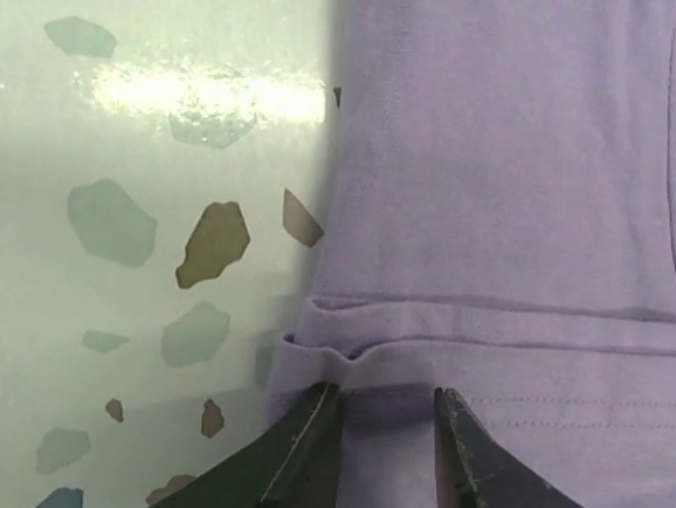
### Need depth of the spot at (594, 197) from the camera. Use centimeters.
17.0 centimeters

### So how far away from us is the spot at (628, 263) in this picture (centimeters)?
17.6 centimeters

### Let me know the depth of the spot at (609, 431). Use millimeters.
171 millimeters

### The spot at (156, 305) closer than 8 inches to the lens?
Yep

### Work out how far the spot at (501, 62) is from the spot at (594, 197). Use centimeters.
4.5 centimeters

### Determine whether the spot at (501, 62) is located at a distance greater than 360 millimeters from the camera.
Nope

